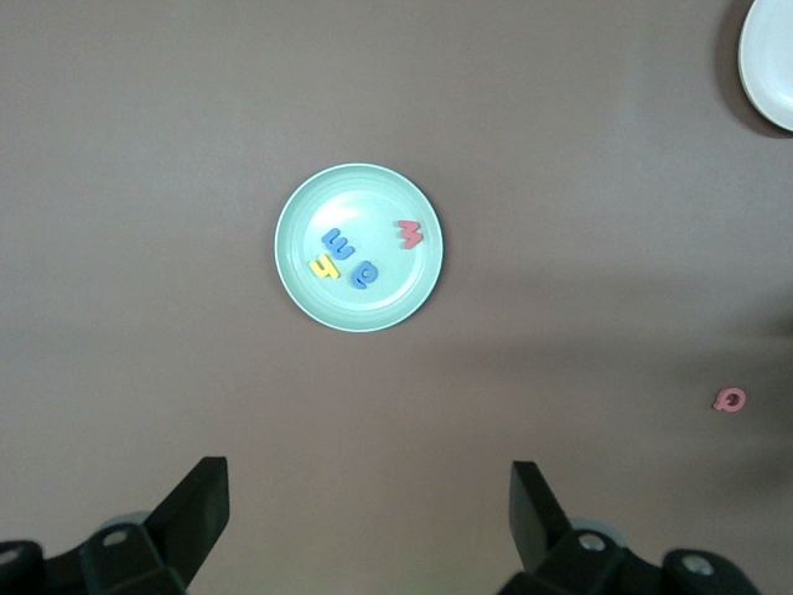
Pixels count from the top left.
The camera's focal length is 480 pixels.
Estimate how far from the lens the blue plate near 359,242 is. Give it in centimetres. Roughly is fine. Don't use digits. fifty-eight centimetres
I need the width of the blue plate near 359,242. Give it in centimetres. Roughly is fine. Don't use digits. twenty centimetres
